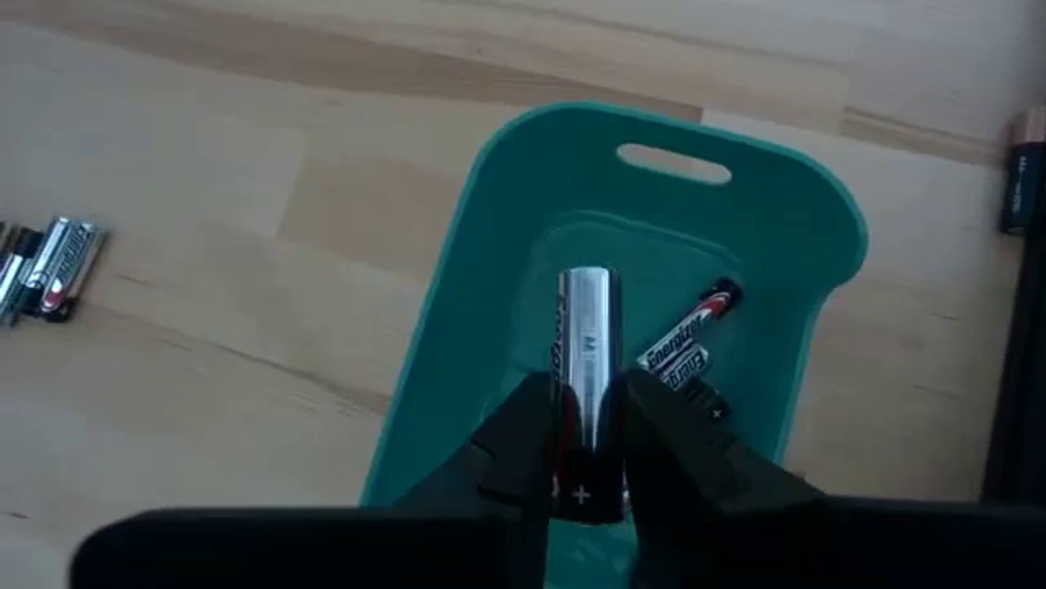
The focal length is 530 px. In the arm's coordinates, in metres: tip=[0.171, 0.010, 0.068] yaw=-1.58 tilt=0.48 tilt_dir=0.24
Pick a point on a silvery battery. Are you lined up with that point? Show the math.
Silvery battery: at (584, 368)
Spot straight below the gripper: (578, 388)
Error right in the picture: about 0.002 m
Error up in the picture: about 0.004 m
Picture right, in the arm's axes = (cos(yaw), sin(yaw)) = (cos(-1.58), sin(-1.58)) = (-0.009, -1.000)
Picture up, in the arm's axes = (-sin(yaw), cos(yaw)) = (1.000, -0.009)
Move = error right * picture right + error up * picture up = 0.002 * (-0.009, -1.000) + 0.004 * (1.000, -0.009) = (0.004, -0.002) m
New position = tip + move = (0.171, 0.010) + (0.004, -0.002) = (0.175, 0.008) m
Distance to move = sqrt(0.004^2 + (-0.002)^2) = 0.004 m
Lined up (within 0.02 m)? 0.004 < 0.02, so yes
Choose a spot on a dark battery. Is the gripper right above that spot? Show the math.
Dark battery: at (687, 341)
Spot straight below the gripper: (578, 388)
Error right in the picture: about 0.034 m
Error up in the picture: about 0.011 m
Picture right, in the arm's axes = (cos(yaw), sin(yaw)) = (cos(-1.58), sin(-1.58)) = (-0.009, -1.000)
Picture up, in the arm's axes = (-sin(yaw), cos(yaw)) = (1.000, -0.009)
Move = error right * picture right + error up * picture up = 0.034 * (-0.009, -1.000) + 0.011 * (1.000, -0.009) = (0.011, -0.034) m
New position = tip + move = (0.171, 0.010) + (0.011, -0.034) = (0.182, -0.024) m
Distance to move = sqrt(0.011^2 + (-0.034)^2) = 0.036 m
Lined up (within 0.02 m)? 0.036 >= 0.02, so no
